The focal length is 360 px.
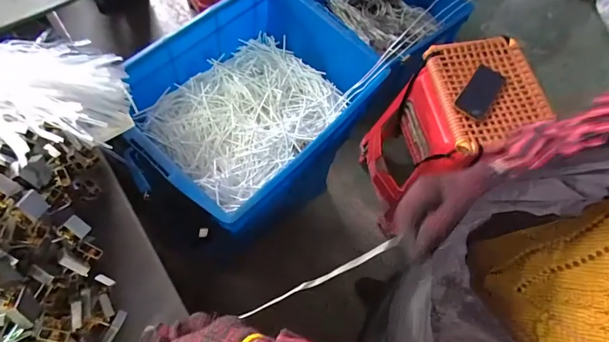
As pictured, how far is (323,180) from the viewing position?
1.299 meters

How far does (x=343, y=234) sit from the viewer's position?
4.245 feet

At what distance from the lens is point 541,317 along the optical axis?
219 mm

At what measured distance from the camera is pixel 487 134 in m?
0.839

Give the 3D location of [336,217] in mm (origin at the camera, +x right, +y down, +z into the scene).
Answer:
(116, 170, 1310)

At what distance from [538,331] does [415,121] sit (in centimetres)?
80.7

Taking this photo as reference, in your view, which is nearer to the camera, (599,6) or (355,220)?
(355,220)

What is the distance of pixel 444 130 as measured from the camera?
85.0 cm

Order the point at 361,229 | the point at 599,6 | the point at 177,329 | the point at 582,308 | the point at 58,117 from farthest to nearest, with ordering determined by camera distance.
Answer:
the point at 599,6 → the point at 361,229 → the point at 58,117 → the point at 177,329 → the point at 582,308

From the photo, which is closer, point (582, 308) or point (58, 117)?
point (582, 308)

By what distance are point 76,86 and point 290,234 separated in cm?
82.2

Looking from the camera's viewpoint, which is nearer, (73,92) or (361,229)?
(73,92)

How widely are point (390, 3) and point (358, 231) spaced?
38.37 inches

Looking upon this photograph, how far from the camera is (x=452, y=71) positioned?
3.011ft

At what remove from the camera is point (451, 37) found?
1.548m

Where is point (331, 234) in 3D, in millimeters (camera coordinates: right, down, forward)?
(95, 227, 1280)

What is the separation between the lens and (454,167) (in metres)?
0.868

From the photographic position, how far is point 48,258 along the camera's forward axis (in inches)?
16.56

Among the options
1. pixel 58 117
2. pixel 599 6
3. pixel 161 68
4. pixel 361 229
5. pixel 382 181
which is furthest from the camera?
pixel 599 6

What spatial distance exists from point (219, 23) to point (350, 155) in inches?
27.61

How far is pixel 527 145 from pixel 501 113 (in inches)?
21.19

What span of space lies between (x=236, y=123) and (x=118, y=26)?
1173 millimetres

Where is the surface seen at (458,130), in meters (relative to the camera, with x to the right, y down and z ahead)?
(0.359, -0.095, 0.838)
